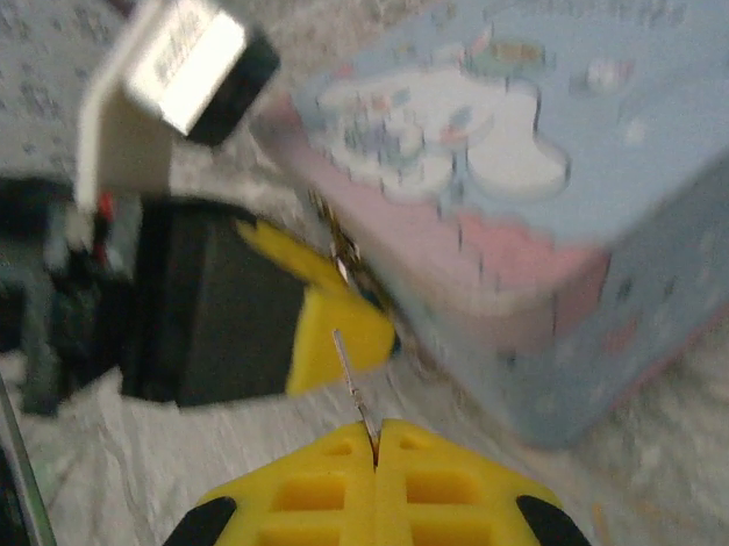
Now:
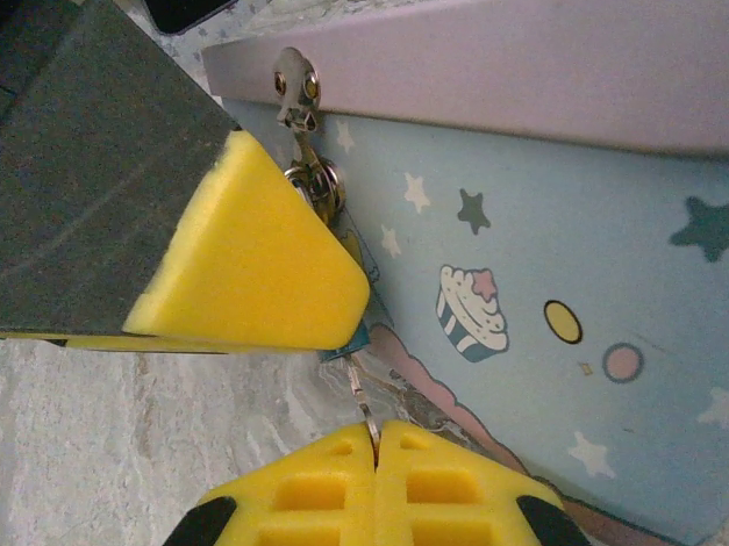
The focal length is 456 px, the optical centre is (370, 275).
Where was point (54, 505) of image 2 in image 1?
[174, 454]
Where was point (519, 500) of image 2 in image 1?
on the gripper
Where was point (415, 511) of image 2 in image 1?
on the gripper
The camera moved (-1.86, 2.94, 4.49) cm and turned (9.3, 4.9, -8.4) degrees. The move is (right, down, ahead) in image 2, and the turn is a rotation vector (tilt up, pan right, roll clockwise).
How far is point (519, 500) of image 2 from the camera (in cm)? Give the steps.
Match in image 1: it moves with the camera, so can't triangulate
Depth by eye ~ 6.2 cm
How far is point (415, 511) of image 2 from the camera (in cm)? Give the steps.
Match in image 1: it moves with the camera, so can't triangulate
Depth by eye ~ 6.1 cm
